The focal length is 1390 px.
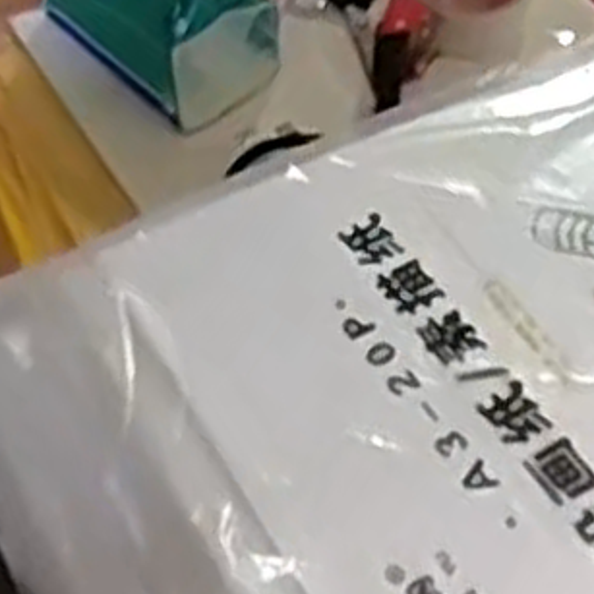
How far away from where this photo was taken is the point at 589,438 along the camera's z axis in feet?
1.956

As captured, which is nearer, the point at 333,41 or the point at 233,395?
the point at 233,395

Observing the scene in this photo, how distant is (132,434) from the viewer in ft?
1.895

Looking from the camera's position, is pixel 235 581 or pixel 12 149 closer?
pixel 235 581

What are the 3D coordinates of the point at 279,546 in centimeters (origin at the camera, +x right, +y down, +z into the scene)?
(-0.7, 9.7, 55.9)

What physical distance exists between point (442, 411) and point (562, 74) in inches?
8.78

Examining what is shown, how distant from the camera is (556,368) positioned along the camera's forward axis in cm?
61.6

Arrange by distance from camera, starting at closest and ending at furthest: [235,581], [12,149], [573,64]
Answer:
1. [235,581]
2. [573,64]
3. [12,149]

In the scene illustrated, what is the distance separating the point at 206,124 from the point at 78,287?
31.4 cm

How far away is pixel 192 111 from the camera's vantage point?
0.903 m

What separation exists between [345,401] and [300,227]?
0.307 feet

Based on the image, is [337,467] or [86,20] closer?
[337,467]

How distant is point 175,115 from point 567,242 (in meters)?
0.333

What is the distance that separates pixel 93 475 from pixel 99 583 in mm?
42

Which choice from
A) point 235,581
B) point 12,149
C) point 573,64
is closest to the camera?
point 235,581

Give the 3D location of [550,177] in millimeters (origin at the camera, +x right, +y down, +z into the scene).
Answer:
(124, -59, 682)

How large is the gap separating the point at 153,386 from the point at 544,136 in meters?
0.244

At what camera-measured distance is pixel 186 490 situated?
0.564 m

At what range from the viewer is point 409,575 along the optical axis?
1.822ft

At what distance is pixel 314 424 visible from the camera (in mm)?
591

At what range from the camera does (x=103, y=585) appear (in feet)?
1.807

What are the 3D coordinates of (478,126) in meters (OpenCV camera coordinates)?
(0.092, -0.086, 0.702)

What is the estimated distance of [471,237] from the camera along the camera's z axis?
0.658 meters
